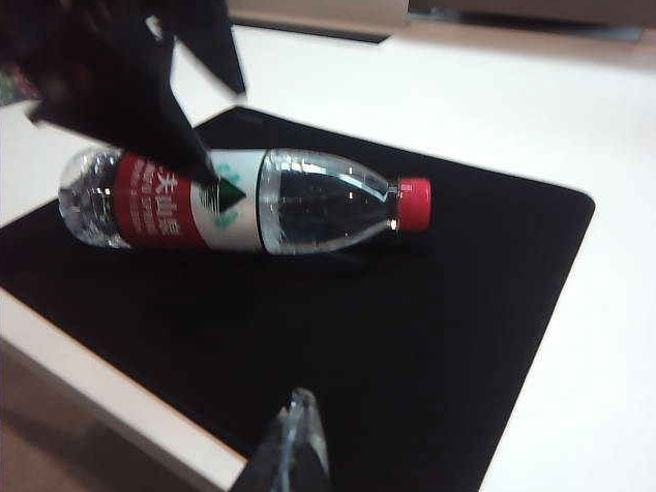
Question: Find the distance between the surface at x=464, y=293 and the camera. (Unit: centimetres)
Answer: Around 27.1 cm.

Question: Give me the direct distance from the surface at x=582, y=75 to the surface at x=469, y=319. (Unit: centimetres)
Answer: Around 41.1 cm.

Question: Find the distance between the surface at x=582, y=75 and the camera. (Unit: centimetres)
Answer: Around 52.5 cm.

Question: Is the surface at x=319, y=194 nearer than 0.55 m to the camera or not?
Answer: Yes.

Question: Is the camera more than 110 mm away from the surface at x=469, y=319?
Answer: Yes.

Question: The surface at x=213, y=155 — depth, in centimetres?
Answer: Around 28.4 cm.

